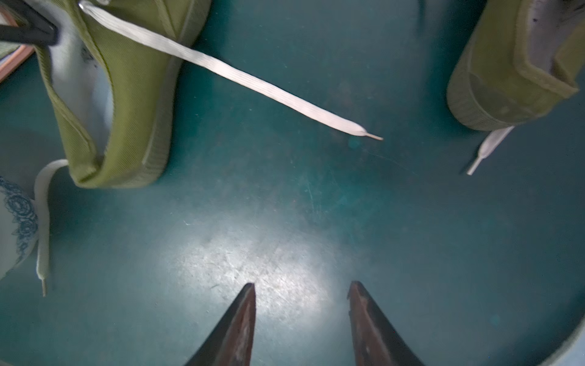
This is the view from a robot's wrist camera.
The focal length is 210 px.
the shoe at x=521, y=62 left/right of gripper:
right
approach-axis distance from the gripper tips to the shoe at x=521, y=62:
9 centimeters
